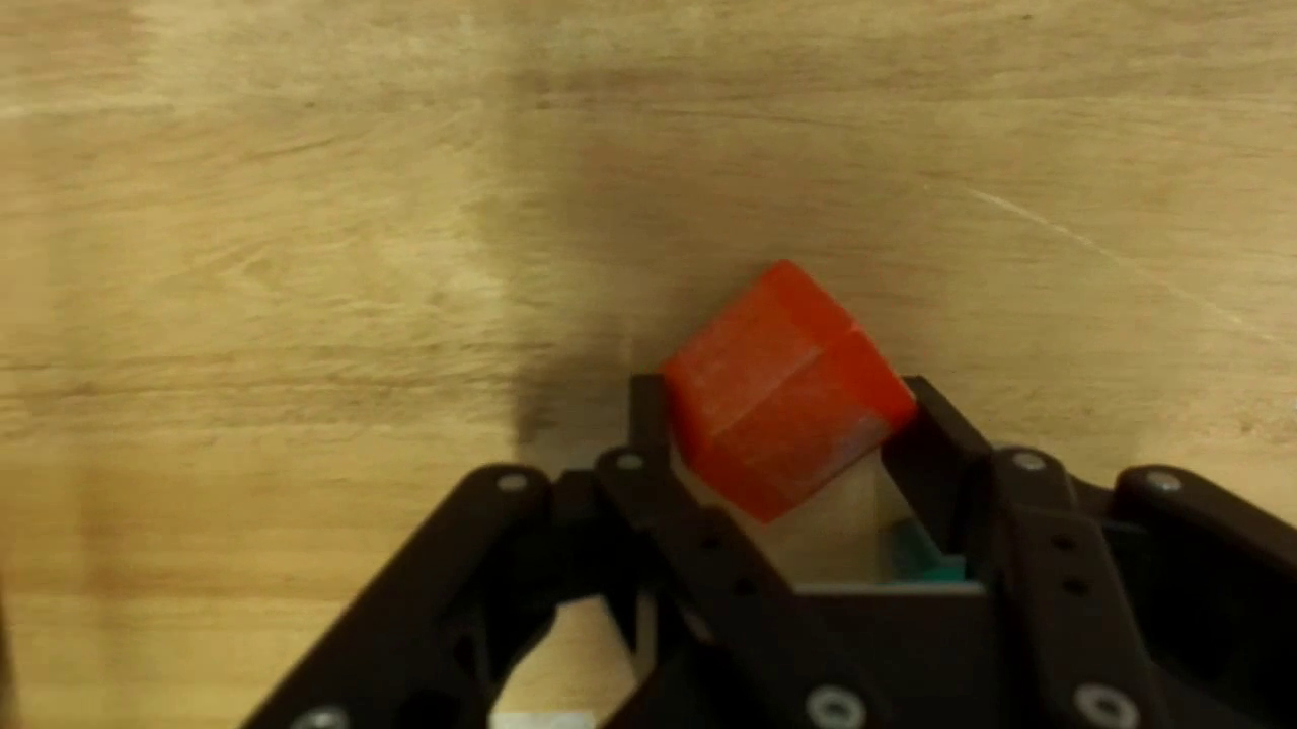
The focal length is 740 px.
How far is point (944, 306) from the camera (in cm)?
16.7
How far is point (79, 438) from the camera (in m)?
0.184
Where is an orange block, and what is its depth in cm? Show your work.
Position in the image: (780, 354)
Opposite edges: (686, 462), (862, 328)
Span in pixels = √((862 - 686)² + (462 - 328)²) = 221 px
Actual span ≈ 4.3 cm
Distance = focal length · actual span / span in pixels = 740 · 4.3 / 221 = 14.4 cm
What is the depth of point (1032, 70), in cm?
15.6
